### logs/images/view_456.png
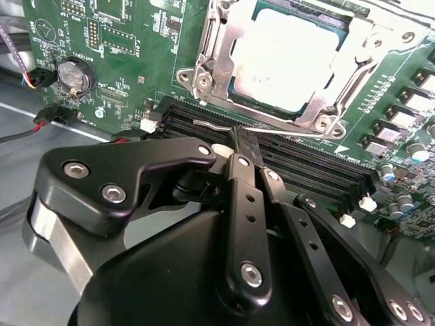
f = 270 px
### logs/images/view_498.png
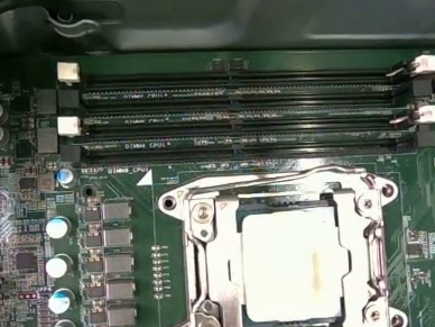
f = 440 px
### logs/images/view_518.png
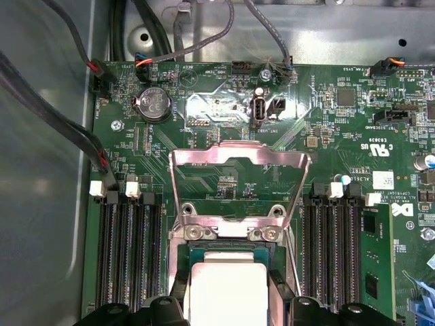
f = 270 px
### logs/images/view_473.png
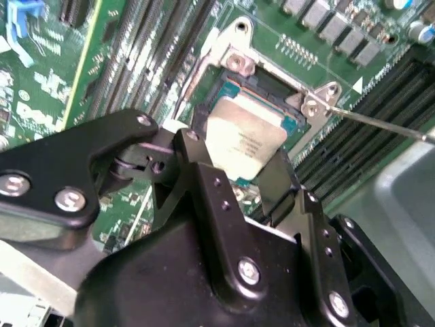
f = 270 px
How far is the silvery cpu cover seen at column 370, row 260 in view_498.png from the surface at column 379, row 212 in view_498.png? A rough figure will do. 2 cm.
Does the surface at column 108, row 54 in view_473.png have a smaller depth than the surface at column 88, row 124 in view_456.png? Yes.
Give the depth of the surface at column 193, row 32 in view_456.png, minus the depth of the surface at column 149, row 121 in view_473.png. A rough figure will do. 3 cm.
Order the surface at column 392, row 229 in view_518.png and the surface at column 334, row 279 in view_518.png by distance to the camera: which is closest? The surface at column 392, row 229 in view_518.png.
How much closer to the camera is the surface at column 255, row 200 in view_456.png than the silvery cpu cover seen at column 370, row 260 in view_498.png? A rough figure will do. 9 cm.
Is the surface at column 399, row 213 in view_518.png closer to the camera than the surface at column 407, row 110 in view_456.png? No.
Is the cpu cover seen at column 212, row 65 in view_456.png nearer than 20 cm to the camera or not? Yes.
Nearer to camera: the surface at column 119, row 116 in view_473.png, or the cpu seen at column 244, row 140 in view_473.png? The surface at column 119, row 116 in view_473.png.
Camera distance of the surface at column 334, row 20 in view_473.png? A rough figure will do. 11 cm.
